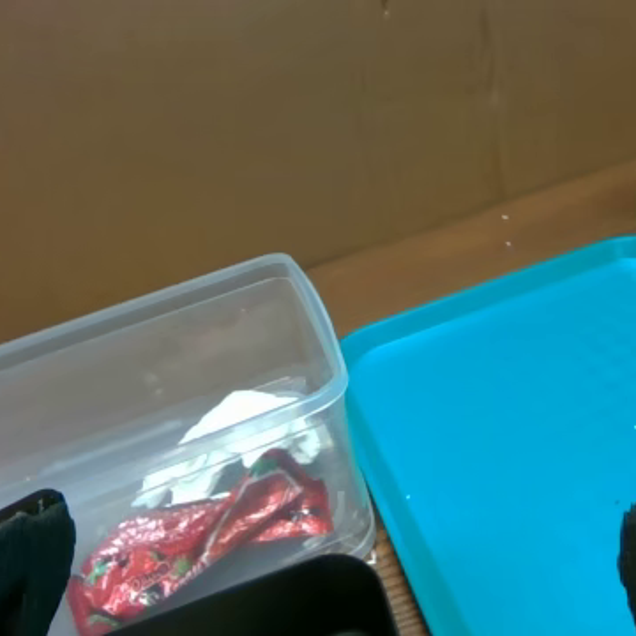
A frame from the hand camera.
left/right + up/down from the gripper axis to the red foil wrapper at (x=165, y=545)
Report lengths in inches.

left 3.7in, then down 6.3in

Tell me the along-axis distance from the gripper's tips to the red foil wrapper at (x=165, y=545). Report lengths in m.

0.141m

